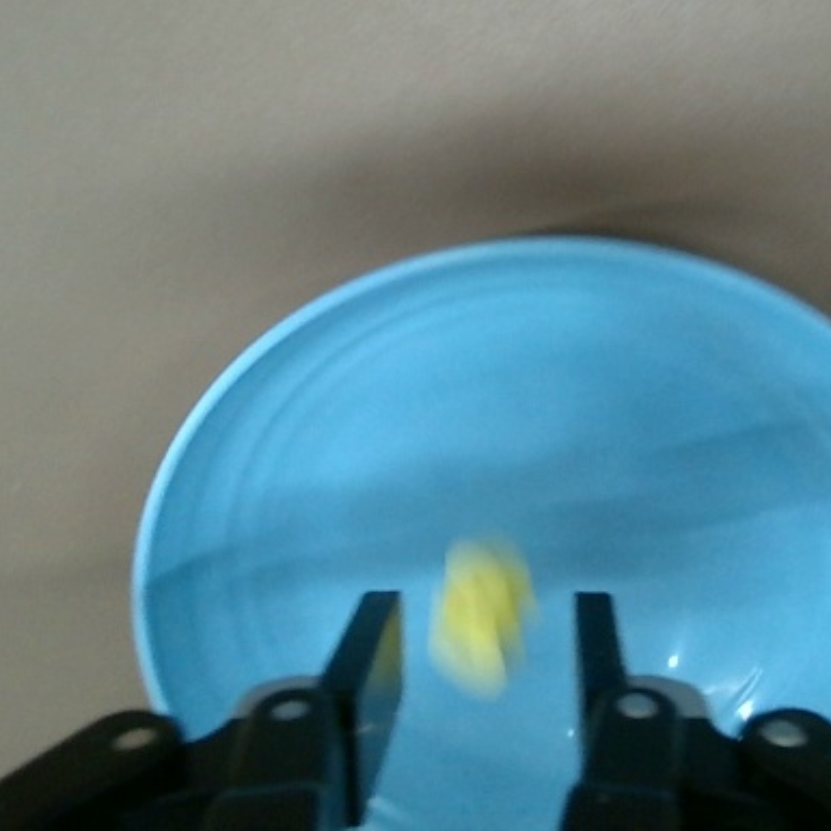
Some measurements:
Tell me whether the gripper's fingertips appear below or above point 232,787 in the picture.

Above

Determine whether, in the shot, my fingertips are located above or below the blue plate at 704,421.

Below

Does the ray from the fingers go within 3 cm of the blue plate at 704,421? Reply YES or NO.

NO

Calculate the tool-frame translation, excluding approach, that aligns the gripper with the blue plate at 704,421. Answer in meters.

Right: 0.05 m / up: 0.04 m

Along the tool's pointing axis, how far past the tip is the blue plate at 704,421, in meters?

About 0.03 m

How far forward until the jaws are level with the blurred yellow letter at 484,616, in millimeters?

About 43 mm

